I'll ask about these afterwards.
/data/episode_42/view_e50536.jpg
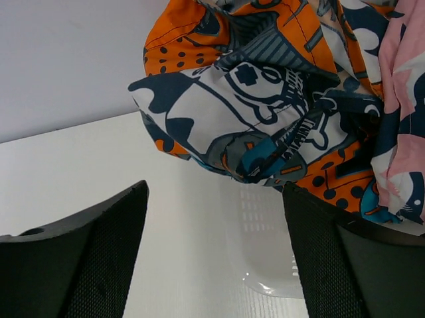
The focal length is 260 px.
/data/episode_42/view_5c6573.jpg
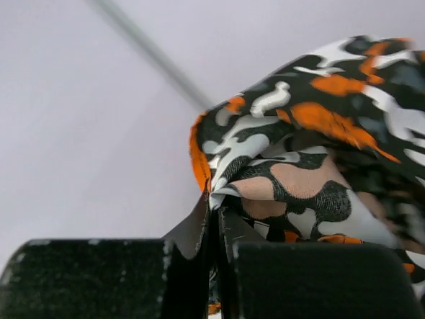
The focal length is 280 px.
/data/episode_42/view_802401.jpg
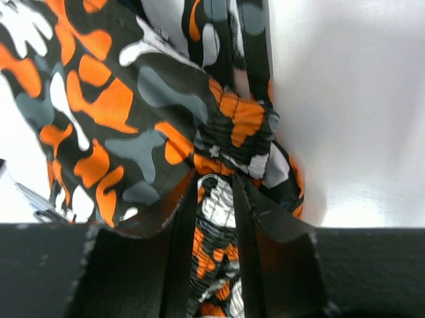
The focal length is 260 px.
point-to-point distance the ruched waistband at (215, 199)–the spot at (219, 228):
2 centimeters.
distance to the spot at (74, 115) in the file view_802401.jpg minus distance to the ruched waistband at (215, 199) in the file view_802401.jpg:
6 centimeters.
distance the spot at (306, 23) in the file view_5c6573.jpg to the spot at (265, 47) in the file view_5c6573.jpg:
11 centimeters.
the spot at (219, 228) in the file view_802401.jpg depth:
14 centimeters.
